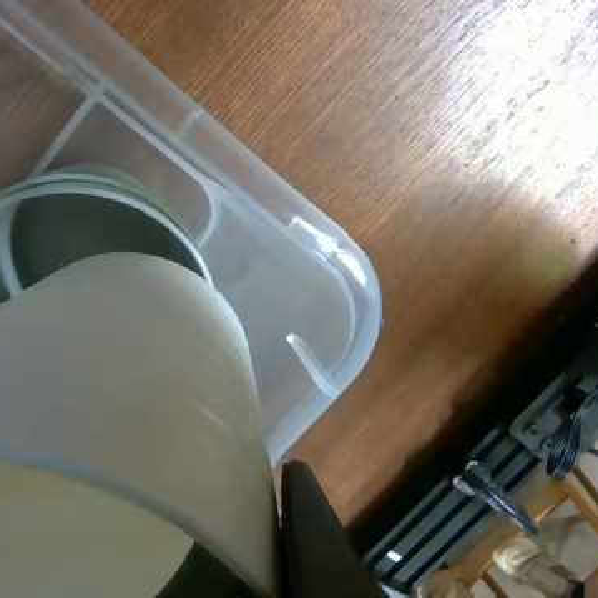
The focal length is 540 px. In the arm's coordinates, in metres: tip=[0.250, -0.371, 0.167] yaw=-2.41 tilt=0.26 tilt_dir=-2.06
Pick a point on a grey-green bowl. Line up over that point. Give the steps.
Grey-green bowl: pixel (44, 233)
Going straight down, the gripper lands at: (188, 242)
Gap right in the image ~ -0.063 m
Gap up in the image ~ 0.007 m
Image right, in the arm's axes = (cos(yaw), sin(yaw)) = (cos(-2.41), sin(-2.41)) = (-0.744, -0.668)
Image up, in the arm's axes = (-sin(yaw), cos(yaw)) = (0.668, -0.744)
Move = gap right * image right + gap up * image up = -0.063 * (-0.744, -0.668) + 0.007 * (0.668, -0.744) = (0.052, 0.037) m
Goal = tip + move = (0.250, -0.371) + (0.052, 0.037) = (0.302, -0.334) m
Length of the move = sqrt(0.052**2 + 0.037**2) = 0.064 m
Lined up to begin with (within 0.02 m)? 0.064 >= 0.02, so no
